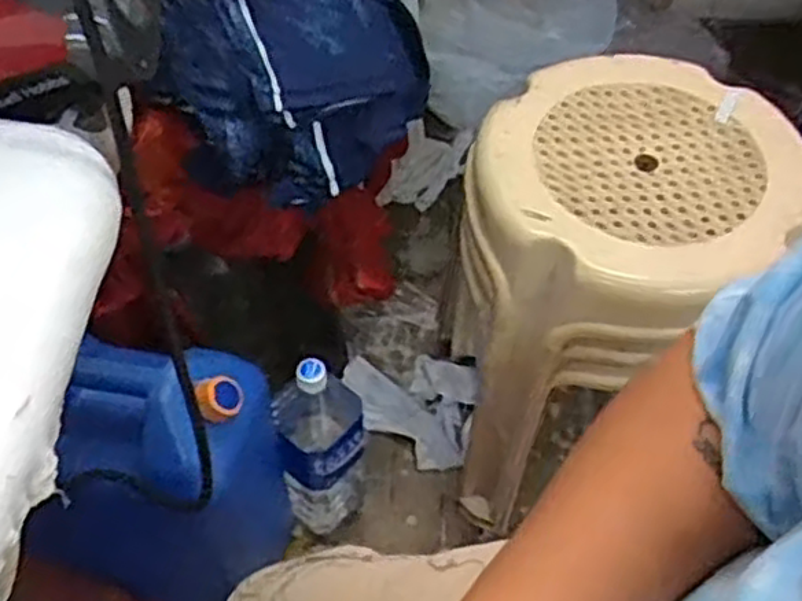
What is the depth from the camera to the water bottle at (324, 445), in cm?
104.3
